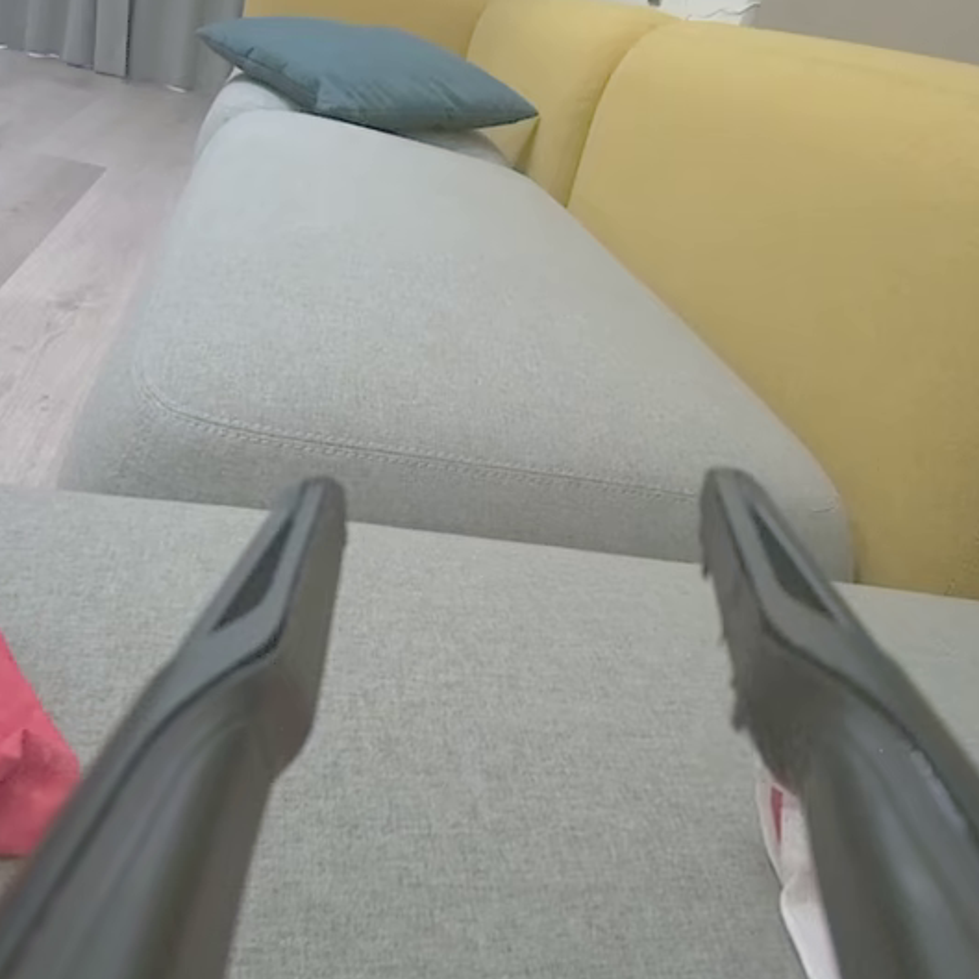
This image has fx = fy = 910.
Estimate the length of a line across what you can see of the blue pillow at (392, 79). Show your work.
Real size ≈ 63.6 cm
Endpoints: (204, 42), (534, 108)
Size in pixels = √((534 − 204)² + (108 − 42)²) = 337 px
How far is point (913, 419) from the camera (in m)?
0.72
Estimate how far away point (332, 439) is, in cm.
55.5
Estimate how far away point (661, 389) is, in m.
0.72
